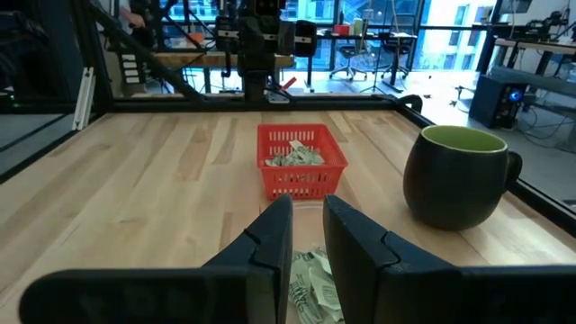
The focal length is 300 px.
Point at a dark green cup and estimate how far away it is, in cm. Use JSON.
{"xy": [463, 170], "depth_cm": 29.2}
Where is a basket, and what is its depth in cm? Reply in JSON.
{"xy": [309, 181], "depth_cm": 37.4}
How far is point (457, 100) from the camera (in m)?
3.668
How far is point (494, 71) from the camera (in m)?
3.173
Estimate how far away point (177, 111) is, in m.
0.726
